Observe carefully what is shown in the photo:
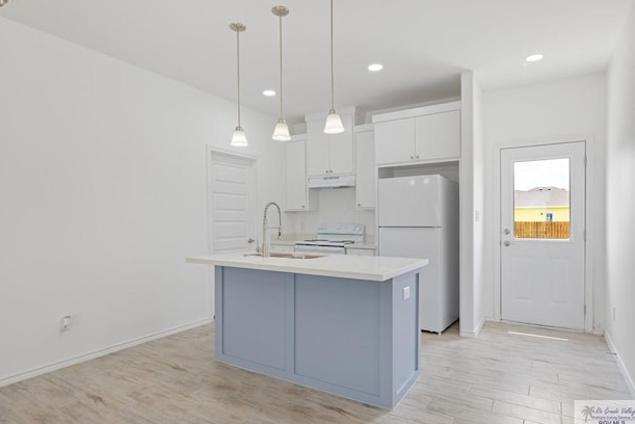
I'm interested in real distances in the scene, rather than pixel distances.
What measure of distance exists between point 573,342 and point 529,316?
608mm

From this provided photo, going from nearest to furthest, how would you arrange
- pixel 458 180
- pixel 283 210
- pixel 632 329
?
pixel 632 329
pixel 458 180
pixel 283 210

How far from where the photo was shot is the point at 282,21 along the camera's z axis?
2892 mm

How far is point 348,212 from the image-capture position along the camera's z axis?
544 centimetres

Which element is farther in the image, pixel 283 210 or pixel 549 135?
pixel 283 210

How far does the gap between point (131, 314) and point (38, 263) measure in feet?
3.13

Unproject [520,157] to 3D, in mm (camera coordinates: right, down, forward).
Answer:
(2319, -624, 4292)

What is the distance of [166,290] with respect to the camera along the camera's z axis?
13.0 ft

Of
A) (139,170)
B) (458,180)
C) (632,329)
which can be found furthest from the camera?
(458,180)

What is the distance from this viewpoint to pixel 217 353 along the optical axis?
10.6ft

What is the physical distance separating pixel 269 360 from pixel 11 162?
245 cm

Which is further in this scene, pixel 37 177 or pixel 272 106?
pixel 272 106

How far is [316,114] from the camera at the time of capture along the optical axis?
17.4ft

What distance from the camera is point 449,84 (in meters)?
4.24

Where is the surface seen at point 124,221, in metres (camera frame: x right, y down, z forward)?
(-1.83, 0.09, 3.56)

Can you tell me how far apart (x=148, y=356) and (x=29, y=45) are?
2.72m

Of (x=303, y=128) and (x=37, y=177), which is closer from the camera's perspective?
(x=37, y=177)

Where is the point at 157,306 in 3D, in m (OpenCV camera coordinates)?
(-1.64, 0.96, 3.84)

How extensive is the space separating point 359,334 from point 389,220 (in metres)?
1.99

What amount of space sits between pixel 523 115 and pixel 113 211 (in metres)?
4.41

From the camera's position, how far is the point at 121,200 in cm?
354

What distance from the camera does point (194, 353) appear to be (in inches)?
134

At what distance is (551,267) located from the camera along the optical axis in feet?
13.6
